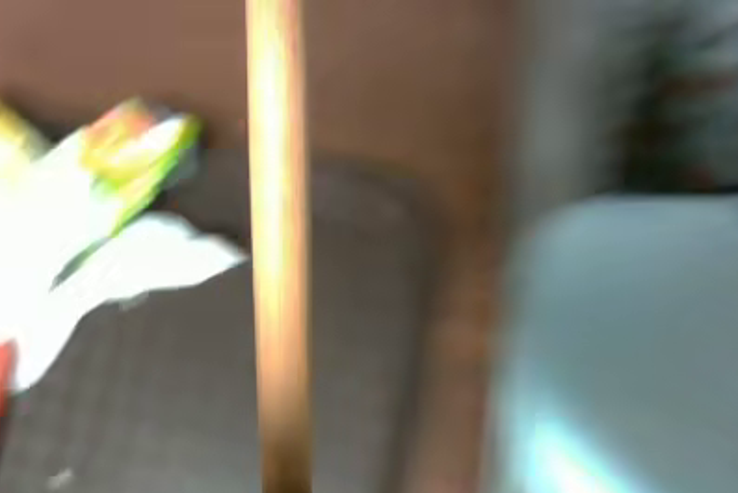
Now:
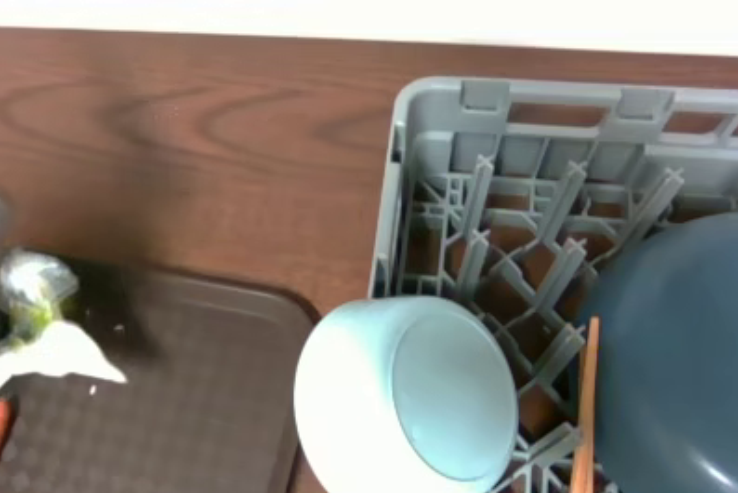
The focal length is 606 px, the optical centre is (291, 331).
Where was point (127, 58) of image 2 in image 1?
out of view
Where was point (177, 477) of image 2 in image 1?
[259, 434]
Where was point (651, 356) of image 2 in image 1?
out of view
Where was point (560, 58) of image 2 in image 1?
out of view
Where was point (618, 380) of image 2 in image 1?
out of view
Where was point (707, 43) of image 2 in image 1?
out of view
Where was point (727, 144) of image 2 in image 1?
out of view
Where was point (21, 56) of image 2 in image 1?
out of view
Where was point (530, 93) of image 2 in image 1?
out of view
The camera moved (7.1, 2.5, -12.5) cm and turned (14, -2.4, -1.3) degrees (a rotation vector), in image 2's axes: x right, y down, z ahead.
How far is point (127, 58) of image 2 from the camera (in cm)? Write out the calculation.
In image 1: out of view, so can't triangulate
Depth ≈ 56.5 cm
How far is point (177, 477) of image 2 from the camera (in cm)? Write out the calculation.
In image 1: (259, 434)
Lens distortion: small
Without the rotation = (259, 434) rotated by (-14, 2.4, 1.3) degrees = (279, 596)
Parallax in y = 596 − 477 = 119 px
Pixels from centre = 596 − 331 = 265 px
Depth = (focal length × move down − pixels from centre × move ahead) ÷ parallax = (606 × 2.5 − 265 × (-12.5)) ÷ 119 = (1515 − (-3312.5)) ÷ 119 = 4827.5 ÷ 119 = 40.6 cm
